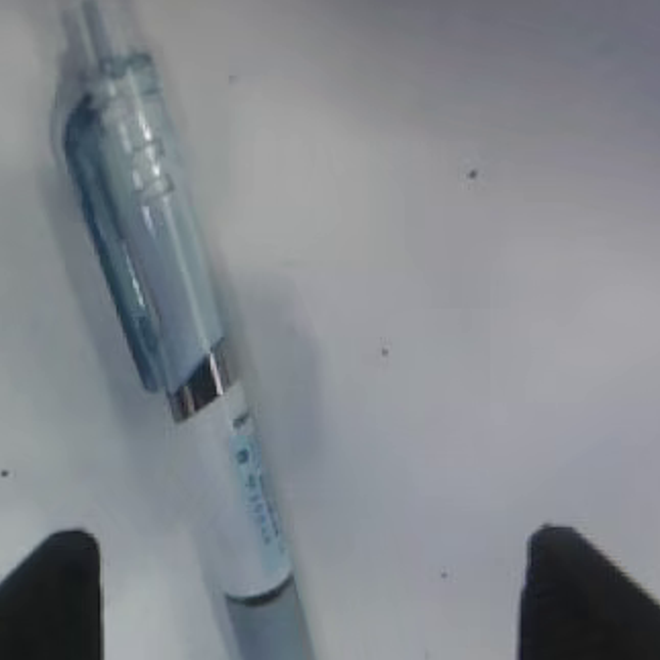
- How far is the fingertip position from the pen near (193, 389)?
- 40 millimeters.
